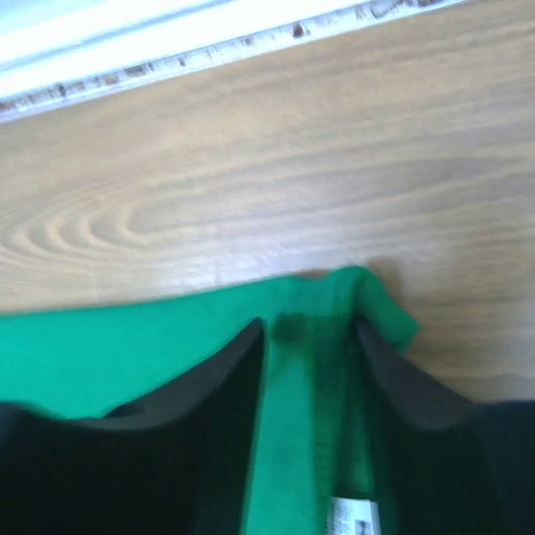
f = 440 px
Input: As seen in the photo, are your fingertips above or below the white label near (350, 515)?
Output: above
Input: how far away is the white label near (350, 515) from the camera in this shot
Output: 6.4 in
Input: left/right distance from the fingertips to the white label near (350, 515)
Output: 0.6 in right
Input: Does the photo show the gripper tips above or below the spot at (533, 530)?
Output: above
